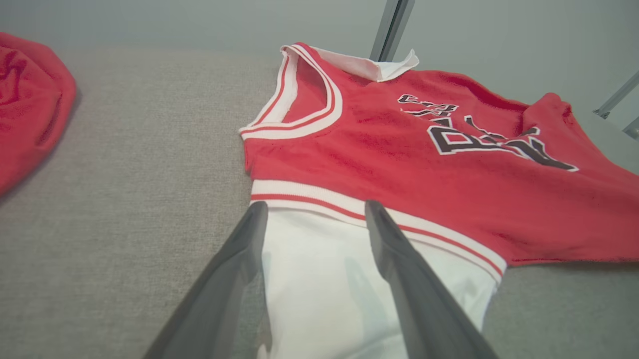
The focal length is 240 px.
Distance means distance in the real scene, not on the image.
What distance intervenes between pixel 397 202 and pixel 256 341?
4.56 inches

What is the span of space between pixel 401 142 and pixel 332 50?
51.1cm

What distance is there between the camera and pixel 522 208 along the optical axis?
0.569ft

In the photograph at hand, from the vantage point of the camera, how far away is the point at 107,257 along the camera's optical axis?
0.390 feet

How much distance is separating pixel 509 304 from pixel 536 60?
0.918 m

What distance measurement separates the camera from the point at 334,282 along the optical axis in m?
0.129

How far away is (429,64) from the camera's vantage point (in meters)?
0.684

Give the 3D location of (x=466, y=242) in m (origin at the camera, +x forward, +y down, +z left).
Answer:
(0.150, 0.032, -0.090)

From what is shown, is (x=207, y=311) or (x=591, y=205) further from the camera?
(x=591, y=205)

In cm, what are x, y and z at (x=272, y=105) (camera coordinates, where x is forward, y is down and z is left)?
(22.2, -7.7, 4.3)

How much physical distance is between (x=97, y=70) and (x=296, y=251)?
26.6 cm

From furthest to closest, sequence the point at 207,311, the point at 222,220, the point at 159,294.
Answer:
the point at 222,220 → the point at 159,294 → the point at 207,311

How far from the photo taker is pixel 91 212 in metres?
0.131

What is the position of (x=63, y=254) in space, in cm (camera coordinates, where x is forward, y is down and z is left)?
(11.5, 3.2, 12.8)

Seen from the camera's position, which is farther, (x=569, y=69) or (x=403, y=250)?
(x=569, y=69)

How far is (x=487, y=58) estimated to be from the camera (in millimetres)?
695

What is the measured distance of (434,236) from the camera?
148 mm

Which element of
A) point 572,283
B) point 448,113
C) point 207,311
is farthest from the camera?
point 448,113

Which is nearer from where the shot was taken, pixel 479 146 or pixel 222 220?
pixel 222 220

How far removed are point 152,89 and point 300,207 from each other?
0.606ft

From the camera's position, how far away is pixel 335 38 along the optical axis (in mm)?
584

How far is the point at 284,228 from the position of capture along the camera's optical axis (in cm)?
14.4

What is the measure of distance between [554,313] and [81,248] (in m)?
0.288
